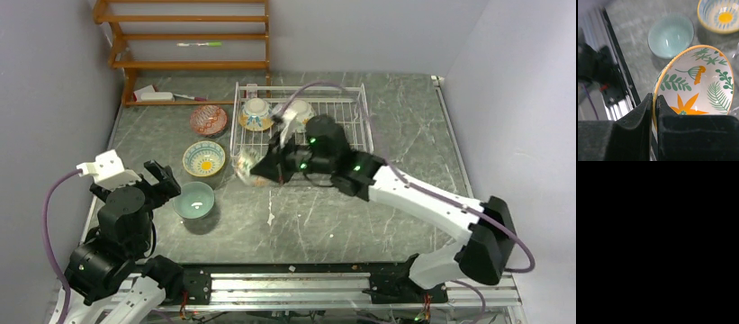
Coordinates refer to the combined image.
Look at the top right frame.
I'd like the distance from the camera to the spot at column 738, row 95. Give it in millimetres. The spot at column 738, row 95 sits about 293 millimeters away.
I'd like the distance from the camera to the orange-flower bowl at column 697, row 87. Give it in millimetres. The orange-flower bowl at column 697, row 87 sits about 194 millimeters away.
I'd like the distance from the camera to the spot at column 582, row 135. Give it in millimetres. The spot at column 582, row 135 sits about 31 millimeters away.
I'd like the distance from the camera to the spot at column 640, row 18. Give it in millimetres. The spot at column 640, row 18 sits about 436 millimeters away.
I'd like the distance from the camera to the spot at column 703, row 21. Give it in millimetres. The spot at column 703, row 21 sits about 302 millimeters away.
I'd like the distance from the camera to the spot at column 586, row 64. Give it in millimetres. The spot at column 586, row 64 sits about 317 millimeters away.
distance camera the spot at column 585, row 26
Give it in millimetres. It's about 524 millimeters away.
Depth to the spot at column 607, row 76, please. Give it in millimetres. Close to 405 millimeters.
